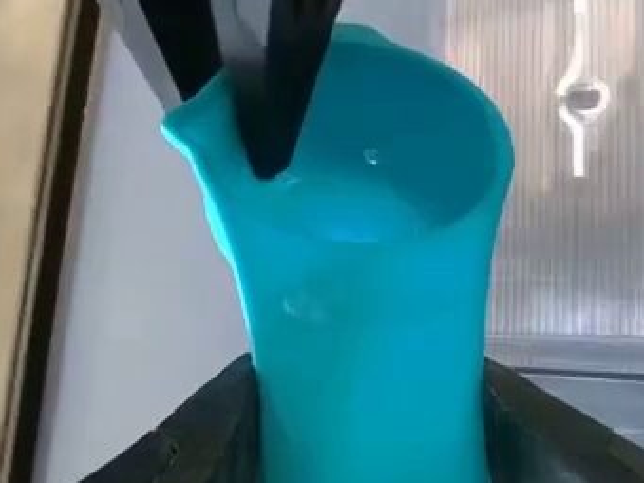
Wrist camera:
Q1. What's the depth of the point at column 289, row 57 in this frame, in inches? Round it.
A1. 5 inches or so.

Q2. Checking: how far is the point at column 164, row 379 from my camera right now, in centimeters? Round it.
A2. 36 centimeters or so.

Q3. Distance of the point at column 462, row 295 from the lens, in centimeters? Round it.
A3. 10 centimeters.

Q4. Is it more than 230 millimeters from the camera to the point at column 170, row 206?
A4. Yes

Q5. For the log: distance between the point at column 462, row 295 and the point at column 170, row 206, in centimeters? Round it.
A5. I get 30 centimeters.

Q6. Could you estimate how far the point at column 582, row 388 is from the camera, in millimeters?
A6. Approximately 239 millimeters.

